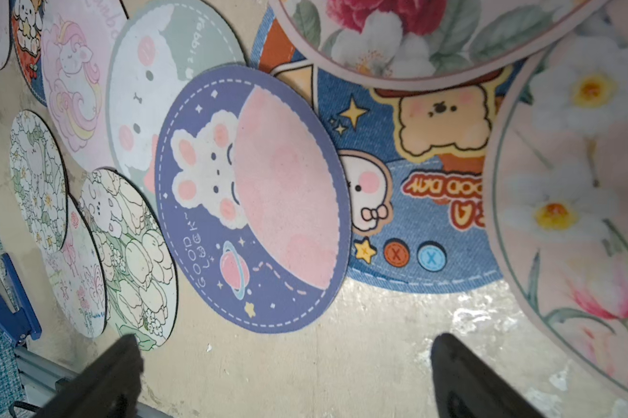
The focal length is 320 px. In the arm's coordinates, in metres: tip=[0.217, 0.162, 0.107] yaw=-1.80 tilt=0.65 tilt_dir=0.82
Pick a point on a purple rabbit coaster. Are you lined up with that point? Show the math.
Purple rabbit coaster: at (255, 199)
Spot straight below the gripper: (384, 254)
Offset right in the image ≈ -0.089 m
Offset up in the image ≈ 0.017 m
Image right, in the arm's axes = (cos(yaw), sin(yaw)) = (cos(-1.80), sin(-1.80)) = (-0.227, -0.974)
Image up, in the arm's axes = (-sin(yaw), cos(yaw)) = (0.974, -0.227)
Move = offset right × image right + offset up × image up = -0.089 × (-0.227, -0.974) + 0.017 × (0.974, -0.227) = (0.037, 0.083) m
New position = tip + move = (0.217, 0.162) + (0.037, 0.083) = (0.254, 0.245) m
Distance to move = √(0.037² + 0.083²) = 0.091 m
Lined up (within 0.02 m)? 0.091 ≥ 0.02, so no
